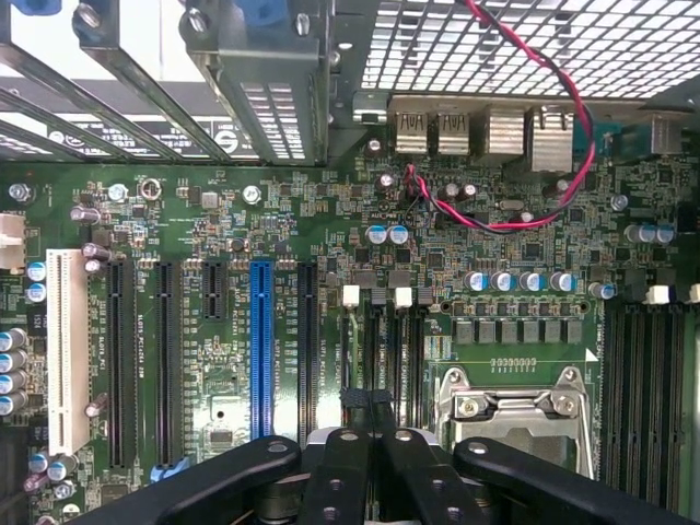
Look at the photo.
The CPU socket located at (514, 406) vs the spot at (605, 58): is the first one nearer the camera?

no

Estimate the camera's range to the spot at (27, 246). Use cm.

18.8

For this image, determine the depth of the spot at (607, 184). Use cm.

20.3

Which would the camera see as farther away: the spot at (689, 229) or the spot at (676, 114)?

spot at (689, 229)

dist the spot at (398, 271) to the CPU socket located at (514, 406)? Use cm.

8.2

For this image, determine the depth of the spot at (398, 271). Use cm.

19.6

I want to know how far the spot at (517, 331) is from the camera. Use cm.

19.9

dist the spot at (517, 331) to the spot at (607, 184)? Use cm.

8.3

